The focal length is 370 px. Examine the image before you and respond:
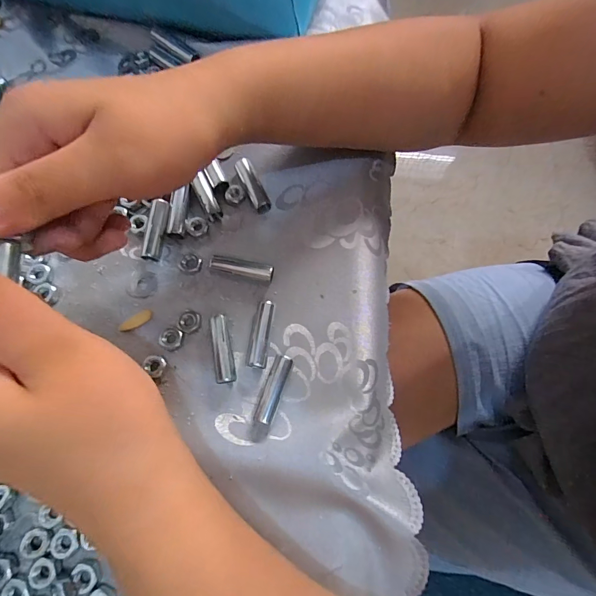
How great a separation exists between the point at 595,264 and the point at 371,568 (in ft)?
0.923

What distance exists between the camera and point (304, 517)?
0.195 metres

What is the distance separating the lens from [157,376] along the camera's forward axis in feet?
0.708

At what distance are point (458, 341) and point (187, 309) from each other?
22.4 cm

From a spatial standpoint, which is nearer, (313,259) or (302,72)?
(302,72)

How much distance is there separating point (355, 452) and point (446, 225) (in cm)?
103.2

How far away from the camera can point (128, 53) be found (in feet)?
0.942

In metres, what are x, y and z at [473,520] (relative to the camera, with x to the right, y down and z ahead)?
(0.164, 0.208, 0.349)

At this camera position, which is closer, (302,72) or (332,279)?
(302,72)

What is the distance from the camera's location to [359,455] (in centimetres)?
20.9

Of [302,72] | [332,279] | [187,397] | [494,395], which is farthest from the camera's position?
[494,395]

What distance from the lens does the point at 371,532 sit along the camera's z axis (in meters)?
0.198

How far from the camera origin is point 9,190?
125 mm

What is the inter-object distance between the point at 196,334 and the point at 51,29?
0.918 ft

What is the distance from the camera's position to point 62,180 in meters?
0.128

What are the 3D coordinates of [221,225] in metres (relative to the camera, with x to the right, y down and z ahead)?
(-0.051, -0.048, 0.248)

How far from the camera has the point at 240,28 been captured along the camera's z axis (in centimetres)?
26.9

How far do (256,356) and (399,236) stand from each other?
955mm

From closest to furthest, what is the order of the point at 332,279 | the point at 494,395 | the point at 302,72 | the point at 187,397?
the point at 302,72 → the point at 187,397 → the point at 332,279 → the point at 494,395

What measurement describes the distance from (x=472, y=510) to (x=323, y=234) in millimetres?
298

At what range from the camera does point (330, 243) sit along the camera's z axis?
0.246 m

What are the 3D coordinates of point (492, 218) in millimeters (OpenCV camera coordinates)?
(580, -236, 1107)

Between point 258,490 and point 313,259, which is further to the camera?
point 313,259
